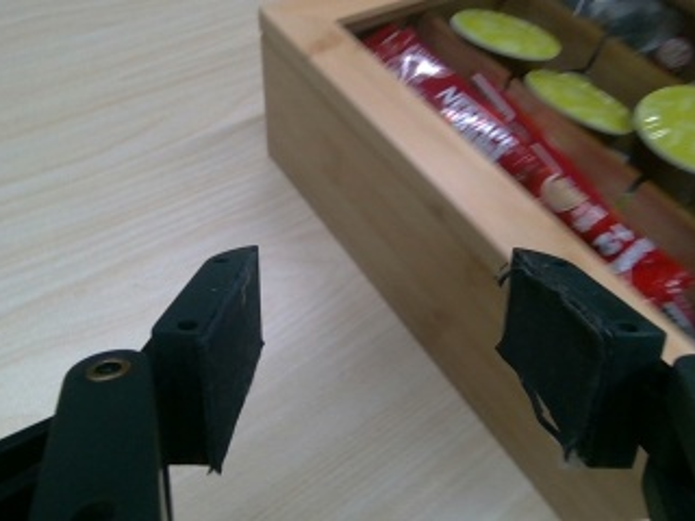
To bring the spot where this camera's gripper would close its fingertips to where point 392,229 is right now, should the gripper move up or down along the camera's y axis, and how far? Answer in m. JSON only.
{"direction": "up", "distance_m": 0.020}

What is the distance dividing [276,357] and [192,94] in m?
0.184

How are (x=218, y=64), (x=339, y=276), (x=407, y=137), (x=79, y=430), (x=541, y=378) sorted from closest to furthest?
(x=79, y=430) < (x=541, y=378) < (x=407, y=137) < (x=339, y=276) < (x=218, y=64)

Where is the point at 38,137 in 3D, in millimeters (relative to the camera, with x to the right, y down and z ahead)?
(-175, -70, 264)

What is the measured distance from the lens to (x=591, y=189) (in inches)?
7.19

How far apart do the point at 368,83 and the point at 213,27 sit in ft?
0.710

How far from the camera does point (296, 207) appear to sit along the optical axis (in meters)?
0.251

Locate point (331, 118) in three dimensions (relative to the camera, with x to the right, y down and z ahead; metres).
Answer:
(-0.007, -0.057, 0.190)

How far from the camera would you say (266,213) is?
0.811 feet

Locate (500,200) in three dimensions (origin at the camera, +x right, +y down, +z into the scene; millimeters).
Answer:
(48, -19, 149)

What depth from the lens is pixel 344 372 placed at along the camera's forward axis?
0.203 metres

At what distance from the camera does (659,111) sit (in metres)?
0.194

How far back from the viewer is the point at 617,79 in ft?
0.757

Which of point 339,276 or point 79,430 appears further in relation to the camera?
point 339,276

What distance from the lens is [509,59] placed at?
210 millimetres

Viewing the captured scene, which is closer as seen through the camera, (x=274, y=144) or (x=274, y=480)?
(x=274, y=480)

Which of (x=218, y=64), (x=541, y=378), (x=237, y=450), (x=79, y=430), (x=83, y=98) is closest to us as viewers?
(x=79, y=430)

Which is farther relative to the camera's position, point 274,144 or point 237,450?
point 274,144

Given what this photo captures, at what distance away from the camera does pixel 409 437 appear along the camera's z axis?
0.190m

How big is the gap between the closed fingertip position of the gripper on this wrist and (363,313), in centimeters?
10.8

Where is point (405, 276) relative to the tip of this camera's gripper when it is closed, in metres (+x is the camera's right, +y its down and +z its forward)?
(0.015, -0.001, 0.083)

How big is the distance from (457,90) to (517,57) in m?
0.044

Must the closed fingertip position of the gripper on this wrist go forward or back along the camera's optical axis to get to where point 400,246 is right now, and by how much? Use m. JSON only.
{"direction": "forward", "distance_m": 0.075}

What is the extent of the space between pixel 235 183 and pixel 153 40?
0.148 metres

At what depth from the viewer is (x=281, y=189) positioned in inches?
10.11

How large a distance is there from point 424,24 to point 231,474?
8.57 inches

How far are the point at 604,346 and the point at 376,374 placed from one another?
14.1 cm
